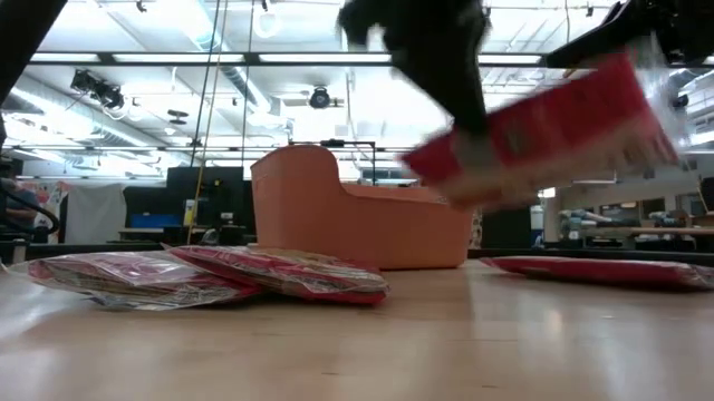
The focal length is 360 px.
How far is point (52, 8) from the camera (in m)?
0.35
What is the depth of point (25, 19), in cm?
34.3
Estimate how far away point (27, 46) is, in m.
0.36
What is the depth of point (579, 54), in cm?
31.7
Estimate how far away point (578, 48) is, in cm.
31.6
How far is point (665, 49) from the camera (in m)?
0.27
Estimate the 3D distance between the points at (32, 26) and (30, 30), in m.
0.005
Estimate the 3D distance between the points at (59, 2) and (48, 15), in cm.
1.6
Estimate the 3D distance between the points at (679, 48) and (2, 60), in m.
0.57
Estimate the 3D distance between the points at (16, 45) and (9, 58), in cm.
1.5
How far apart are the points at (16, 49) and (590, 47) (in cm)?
53.2
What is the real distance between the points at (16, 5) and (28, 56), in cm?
5.0
